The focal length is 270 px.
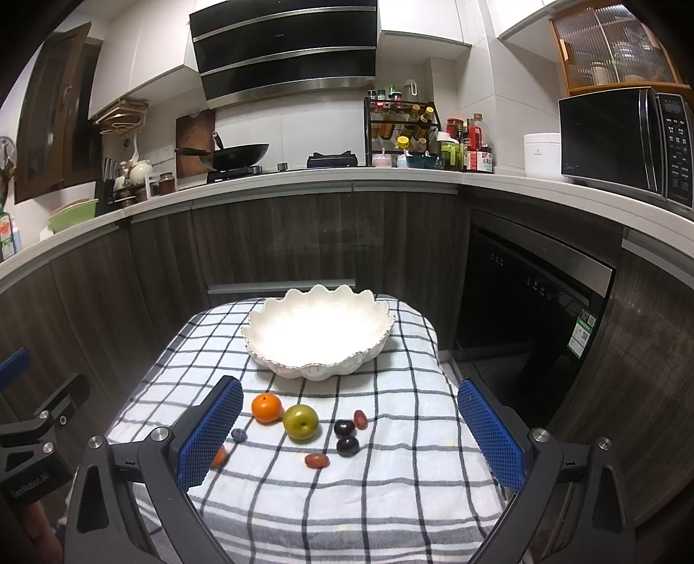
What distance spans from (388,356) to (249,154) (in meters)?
1.00

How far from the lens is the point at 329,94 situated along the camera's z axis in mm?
1090

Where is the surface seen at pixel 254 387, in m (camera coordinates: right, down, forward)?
(-0.164, 0.152, 0.420)

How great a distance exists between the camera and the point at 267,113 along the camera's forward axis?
3.699 ft

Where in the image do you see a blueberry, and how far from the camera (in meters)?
(237, 434), 0.310 meters

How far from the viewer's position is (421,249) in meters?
0.90

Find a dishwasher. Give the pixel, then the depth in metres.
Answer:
(534,304), 0.506 metres

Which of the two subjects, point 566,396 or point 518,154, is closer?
point 566,396

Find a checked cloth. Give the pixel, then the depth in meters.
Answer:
[347,512], 0.222 meters

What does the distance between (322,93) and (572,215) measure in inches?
50.97

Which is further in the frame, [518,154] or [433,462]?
[518,154]

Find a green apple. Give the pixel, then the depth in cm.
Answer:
[300,422], 31.2 cm

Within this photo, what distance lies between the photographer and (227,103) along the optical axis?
102.7 centimetres

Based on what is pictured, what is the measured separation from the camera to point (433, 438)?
30.6 centimetres

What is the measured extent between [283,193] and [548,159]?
88.9 cm

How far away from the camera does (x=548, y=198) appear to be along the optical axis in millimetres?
380

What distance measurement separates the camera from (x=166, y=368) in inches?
17.32

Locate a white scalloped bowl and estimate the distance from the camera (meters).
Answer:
(319, 332), 0.564 meters

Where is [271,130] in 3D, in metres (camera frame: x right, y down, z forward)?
(-0.418, -0.889, 1.175)

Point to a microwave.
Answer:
(625, 139)

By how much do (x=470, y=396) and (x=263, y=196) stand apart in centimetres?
88.2

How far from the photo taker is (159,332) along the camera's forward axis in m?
1.05

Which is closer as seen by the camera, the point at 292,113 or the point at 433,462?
the point at 433,462
